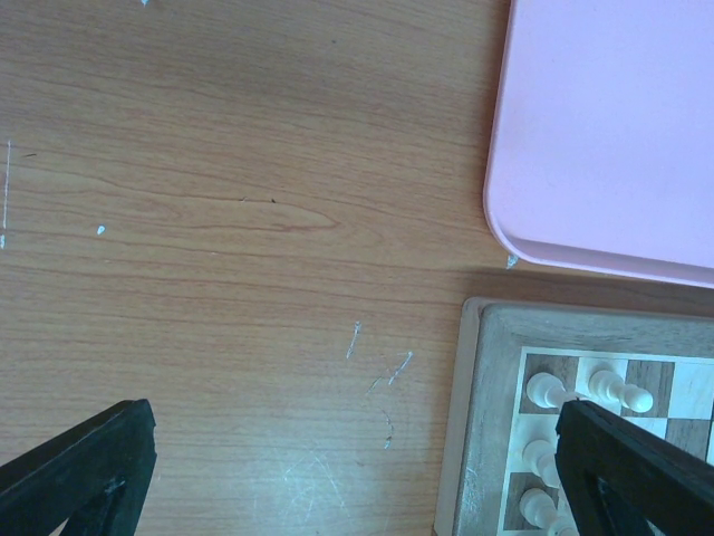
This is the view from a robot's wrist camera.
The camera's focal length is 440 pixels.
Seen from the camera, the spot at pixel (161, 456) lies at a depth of 21 cm.
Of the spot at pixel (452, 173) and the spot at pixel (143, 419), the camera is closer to the spot at pixel (143, 419).
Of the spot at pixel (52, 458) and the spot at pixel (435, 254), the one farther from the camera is the spot at pixel (435, 254).
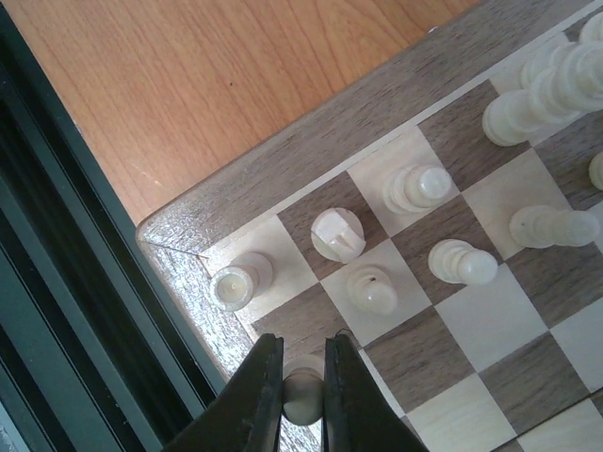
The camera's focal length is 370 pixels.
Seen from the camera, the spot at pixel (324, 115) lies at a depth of 14 cm.
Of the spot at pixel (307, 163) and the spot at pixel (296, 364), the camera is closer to the spot at pixel (296, 364).
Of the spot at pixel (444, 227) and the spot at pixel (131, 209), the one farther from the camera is the spot at pixel (131, 209).
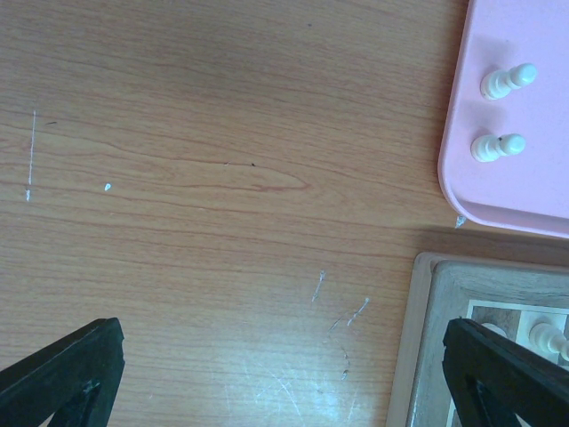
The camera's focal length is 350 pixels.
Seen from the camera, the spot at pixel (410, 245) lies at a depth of 21 cm.
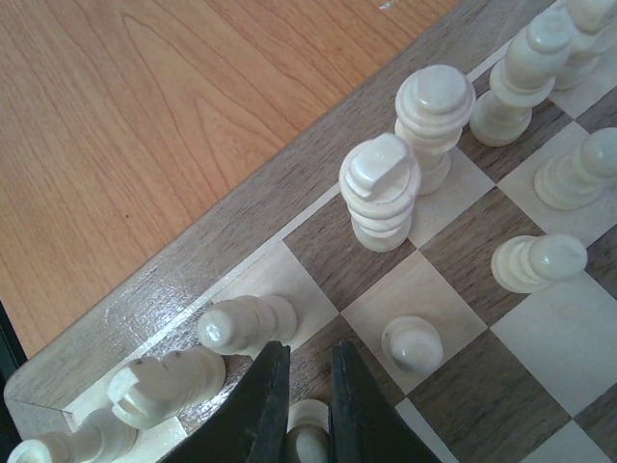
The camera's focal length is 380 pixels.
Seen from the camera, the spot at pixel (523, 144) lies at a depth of 11 cm.
